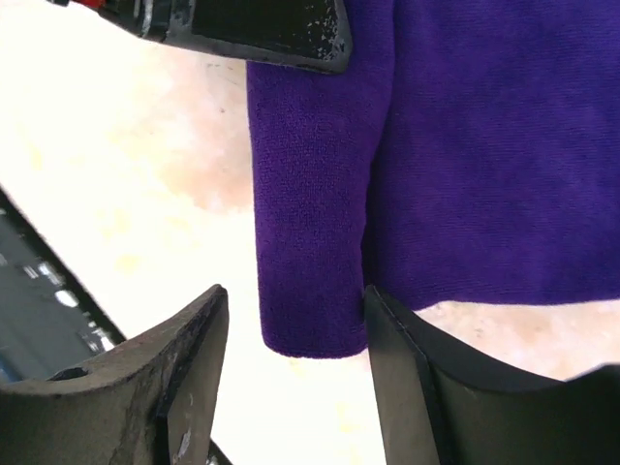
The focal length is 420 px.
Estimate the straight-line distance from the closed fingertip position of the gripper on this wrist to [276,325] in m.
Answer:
0.021

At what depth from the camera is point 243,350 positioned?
8.47 inches

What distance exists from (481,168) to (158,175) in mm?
150

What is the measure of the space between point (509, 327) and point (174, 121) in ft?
0.613

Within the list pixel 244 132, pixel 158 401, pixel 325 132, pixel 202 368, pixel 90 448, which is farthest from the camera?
pixel 244 132

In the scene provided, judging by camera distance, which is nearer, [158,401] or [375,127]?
[158,401]

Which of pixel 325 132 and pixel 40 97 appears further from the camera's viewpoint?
pixel 40 97

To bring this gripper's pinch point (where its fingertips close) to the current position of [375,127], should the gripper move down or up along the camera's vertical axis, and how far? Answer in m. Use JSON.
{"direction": "up", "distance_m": 0.062}

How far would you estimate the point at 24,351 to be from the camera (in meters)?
0.230

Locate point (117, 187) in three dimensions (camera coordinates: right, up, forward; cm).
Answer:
(-9.7, 2.3, 21.1)

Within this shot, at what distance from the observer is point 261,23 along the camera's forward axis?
4.62 inches

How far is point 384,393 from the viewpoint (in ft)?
0.378

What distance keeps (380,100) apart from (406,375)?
108 mm

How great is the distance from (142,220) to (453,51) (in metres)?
0.163

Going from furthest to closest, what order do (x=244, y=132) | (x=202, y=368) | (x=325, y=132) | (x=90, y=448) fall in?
(x=244, y=132), (x=325, y=132), (x=202, y=368), (x=90, y=448)

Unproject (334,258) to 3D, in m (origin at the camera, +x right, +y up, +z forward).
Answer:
(0.009, -0.010, 0.156)

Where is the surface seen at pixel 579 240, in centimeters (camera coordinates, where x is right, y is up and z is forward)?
(11.1, -0.3, 17.1)

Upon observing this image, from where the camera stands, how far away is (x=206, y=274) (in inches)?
8.33

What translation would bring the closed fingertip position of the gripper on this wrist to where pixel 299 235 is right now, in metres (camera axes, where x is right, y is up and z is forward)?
(0.000, 0.020, 0.006)

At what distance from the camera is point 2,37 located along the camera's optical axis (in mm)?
208

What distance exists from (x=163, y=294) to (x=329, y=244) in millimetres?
107

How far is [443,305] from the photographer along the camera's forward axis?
0.198 metres

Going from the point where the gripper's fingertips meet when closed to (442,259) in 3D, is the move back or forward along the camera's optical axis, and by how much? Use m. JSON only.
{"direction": "forward", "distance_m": 0.024}

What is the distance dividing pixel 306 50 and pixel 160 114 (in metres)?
0.099

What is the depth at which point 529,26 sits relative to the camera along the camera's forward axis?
16.4 centimetres

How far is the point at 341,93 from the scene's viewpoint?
15.4 cm

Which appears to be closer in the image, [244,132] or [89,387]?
[89,387]
